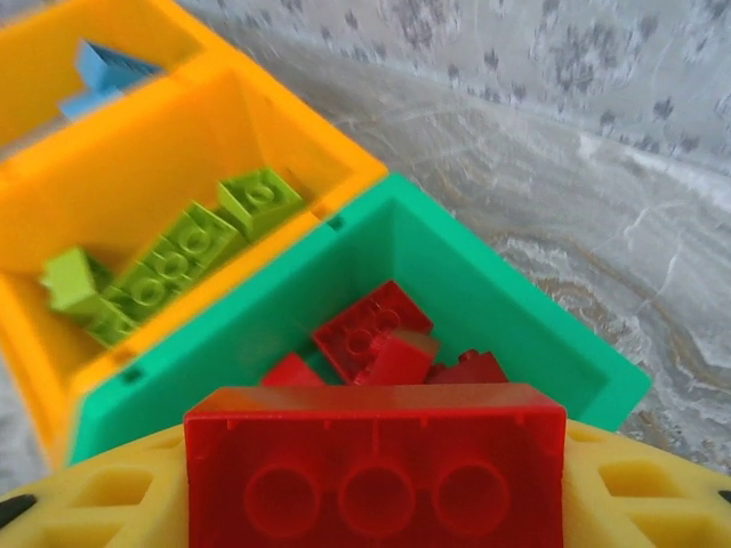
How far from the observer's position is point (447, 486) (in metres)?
0.066

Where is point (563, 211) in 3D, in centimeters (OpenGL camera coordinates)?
(11.8, 3.8, -26.6)

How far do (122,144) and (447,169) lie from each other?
18.5 cm

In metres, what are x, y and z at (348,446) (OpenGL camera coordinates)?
(-0.003, -0.025, -0.065)

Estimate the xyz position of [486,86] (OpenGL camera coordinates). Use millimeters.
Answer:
(89, 141, -333)

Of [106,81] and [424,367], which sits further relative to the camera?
[106,81]

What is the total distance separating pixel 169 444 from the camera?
8.0 centimetres

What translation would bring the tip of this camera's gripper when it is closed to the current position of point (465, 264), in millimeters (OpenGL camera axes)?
(36, 39, -74)

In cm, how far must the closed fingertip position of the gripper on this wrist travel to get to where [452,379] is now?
10.2

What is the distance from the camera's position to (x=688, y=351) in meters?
0.220

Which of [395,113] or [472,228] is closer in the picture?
[472,228]

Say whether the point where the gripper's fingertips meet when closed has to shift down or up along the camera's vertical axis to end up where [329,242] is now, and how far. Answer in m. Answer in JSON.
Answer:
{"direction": "up", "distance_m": 0.048}

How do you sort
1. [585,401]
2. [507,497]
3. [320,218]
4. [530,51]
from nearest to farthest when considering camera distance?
1. [507,497]
2. [585,401]
3. [320,218]
4. [530,51]

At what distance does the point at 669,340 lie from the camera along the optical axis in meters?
0.223

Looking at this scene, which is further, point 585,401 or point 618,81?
point 618,81

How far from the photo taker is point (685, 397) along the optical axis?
209 millimetres

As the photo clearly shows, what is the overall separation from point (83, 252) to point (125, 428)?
12.0cm

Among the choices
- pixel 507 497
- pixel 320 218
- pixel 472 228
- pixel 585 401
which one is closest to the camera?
pixel 507 497

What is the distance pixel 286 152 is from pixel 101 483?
0.197 metres

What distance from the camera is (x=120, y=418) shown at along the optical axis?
147 mm

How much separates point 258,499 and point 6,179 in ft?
0.678

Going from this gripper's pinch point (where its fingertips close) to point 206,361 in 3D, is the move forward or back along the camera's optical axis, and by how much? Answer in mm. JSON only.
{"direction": "forward", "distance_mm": 67}

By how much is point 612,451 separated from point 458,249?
10.1 centimetres

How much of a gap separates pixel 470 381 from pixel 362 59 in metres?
0.281

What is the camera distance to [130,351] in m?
0.152

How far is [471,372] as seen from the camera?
0.622 feet

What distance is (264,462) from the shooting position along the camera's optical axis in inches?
2.58
